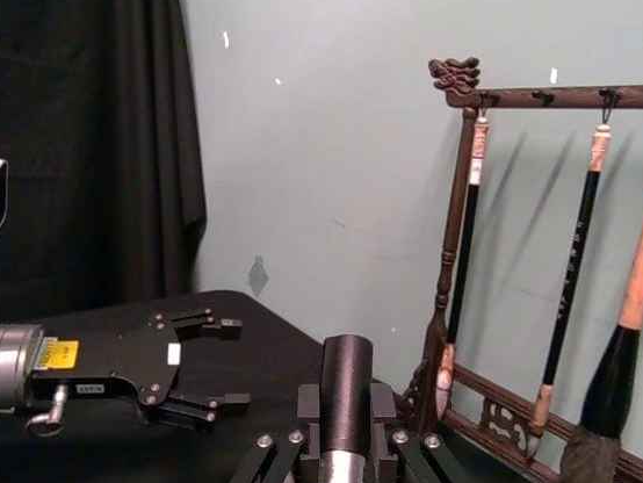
Measured from the camera, pixel (303, 27) is 63.9 cm away.
Measured from the camera, the marker at (346, 382) is 15.5 cm away.
Measured from the camera, pixel (589, 55) is 35.3 cm away.
Measured from the camera, pixel (572, 228) is 37.2 cm away.
Measured from the camera, pixel (95, 56) is 92.7 cm away.
Measured from the camera, pixel (573, 9) is 35.8 cm away.
As the crow flies, the marker at (346, 382) to pixel (95, 56) is 99.4 cm.
Pixel (19, 62) and pixel (331, 307) differ in depth, and the closer of them is pixel (331, 307).
